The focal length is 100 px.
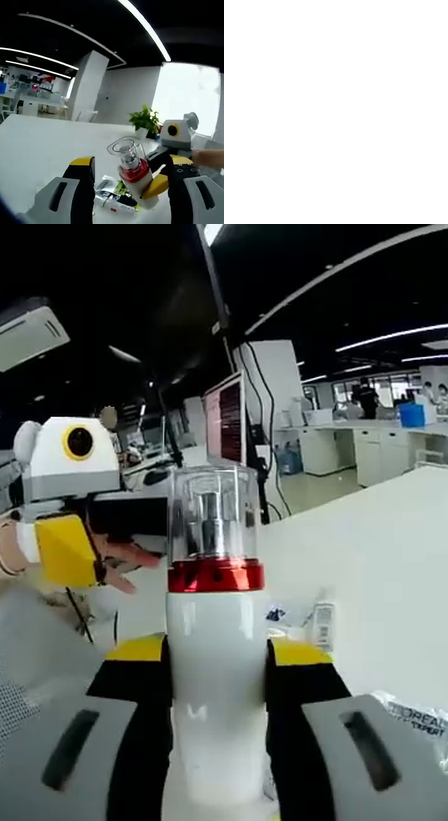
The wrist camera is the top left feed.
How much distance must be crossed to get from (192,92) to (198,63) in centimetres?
87.4

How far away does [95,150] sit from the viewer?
549 mm

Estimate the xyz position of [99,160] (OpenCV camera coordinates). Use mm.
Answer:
(-70, 236, 441)

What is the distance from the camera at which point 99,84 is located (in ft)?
9.286

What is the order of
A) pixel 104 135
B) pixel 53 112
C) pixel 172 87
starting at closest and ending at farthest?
1. pixel 104 135
2. pixel 172 87
3. pixel 53 112

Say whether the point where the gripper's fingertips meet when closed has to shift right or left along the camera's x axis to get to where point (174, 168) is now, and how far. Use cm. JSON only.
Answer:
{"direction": "right", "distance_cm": 3.8}

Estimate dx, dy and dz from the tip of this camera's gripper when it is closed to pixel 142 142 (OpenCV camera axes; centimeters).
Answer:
(27.2, 24.3, 76.9)

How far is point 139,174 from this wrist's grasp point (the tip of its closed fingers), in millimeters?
35

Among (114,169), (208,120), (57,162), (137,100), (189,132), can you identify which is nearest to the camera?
(189,132)

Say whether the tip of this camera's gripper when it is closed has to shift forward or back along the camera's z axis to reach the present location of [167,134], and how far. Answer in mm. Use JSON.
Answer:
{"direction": "forward", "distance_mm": 54}

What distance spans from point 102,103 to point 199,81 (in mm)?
3004

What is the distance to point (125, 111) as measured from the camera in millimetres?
2769

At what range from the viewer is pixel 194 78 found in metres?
1.627

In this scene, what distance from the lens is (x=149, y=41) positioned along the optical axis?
5.838ft

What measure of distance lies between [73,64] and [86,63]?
188.5cm

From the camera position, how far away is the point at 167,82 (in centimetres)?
211.6

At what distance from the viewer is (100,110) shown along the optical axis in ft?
11.248

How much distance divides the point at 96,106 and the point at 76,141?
299.9 cm

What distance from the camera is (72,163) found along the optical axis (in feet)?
0.290

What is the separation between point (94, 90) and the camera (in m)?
2.784

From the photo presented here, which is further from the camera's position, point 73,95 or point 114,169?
point 73,95

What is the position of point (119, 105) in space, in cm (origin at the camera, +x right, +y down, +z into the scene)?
(21.4, -18.7, 292.5)

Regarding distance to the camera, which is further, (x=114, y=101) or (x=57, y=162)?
(x=114, y=101)

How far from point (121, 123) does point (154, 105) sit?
41.71 inches

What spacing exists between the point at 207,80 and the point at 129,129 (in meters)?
2.156

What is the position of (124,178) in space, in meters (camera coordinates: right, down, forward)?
(0.012, 0.083, 0.102)

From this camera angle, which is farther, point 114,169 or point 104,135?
point 104,135
